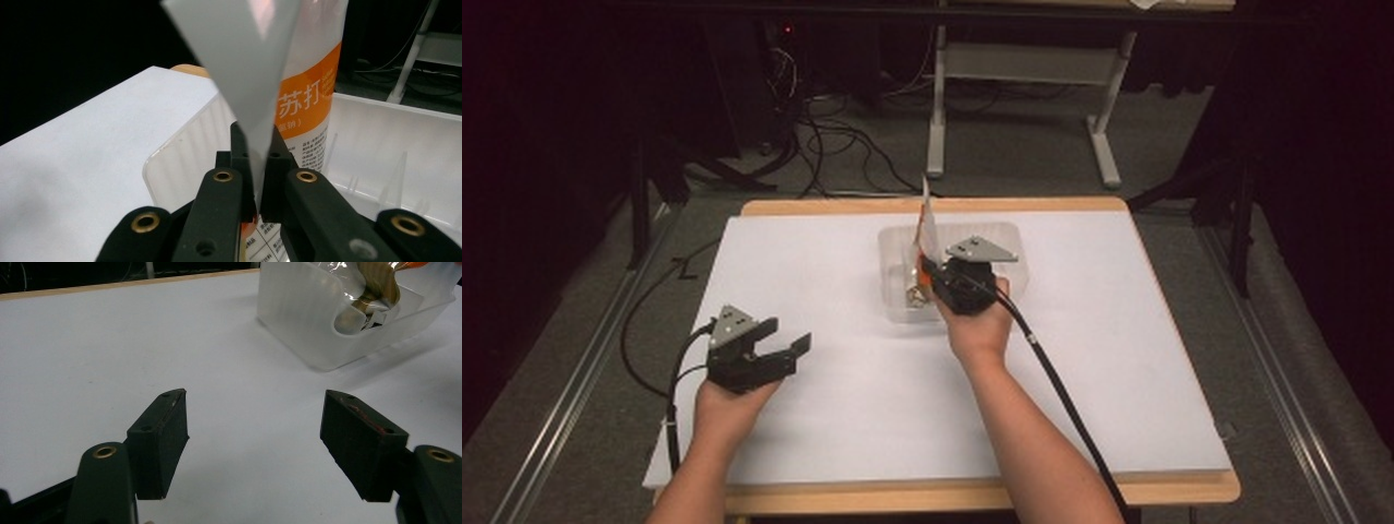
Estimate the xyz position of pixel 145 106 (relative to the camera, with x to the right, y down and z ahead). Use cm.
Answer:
(-13.6, -3.9, 37.8)

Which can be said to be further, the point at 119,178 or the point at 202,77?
the point at 202,77

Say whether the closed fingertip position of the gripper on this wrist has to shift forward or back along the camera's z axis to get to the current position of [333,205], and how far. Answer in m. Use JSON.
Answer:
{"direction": "back", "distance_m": 0.053}

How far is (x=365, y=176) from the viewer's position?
0.20 m

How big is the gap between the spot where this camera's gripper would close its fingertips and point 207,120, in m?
0.08

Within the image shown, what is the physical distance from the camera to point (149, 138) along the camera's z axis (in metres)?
0.31

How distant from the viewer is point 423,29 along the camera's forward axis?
1.15 meters

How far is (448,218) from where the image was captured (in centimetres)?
18.1

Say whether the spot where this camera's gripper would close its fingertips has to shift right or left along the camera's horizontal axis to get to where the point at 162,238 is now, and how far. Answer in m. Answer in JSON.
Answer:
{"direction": "left", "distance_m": 0.024}

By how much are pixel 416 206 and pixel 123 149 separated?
309mm

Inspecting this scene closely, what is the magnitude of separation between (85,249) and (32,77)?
0.78m

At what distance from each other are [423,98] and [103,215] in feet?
5.81

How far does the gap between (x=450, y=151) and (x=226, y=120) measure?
0.534 feet

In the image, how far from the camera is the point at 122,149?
302 mm

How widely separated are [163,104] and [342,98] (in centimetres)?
27.2

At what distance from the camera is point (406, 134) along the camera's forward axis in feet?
0.56

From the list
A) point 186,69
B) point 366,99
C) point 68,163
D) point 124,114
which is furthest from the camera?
point 186,69

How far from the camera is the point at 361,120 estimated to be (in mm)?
183

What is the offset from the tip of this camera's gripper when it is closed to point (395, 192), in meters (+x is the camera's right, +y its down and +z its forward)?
(0.101, 0.035, 0.044)

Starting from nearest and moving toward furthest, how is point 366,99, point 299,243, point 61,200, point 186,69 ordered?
point 299,243, point 366,99, point 61,200, point 186,69

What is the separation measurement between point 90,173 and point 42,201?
0.05m

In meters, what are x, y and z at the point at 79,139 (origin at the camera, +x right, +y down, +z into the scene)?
(-0.211, 0.013, 0.327)

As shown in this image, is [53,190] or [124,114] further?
[124,114]

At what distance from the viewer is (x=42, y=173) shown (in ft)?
0.93

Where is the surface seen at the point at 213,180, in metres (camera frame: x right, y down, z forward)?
(-0.005, 0.015, 0.072)

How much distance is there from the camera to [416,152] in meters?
0.17

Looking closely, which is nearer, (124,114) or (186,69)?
(124,114)
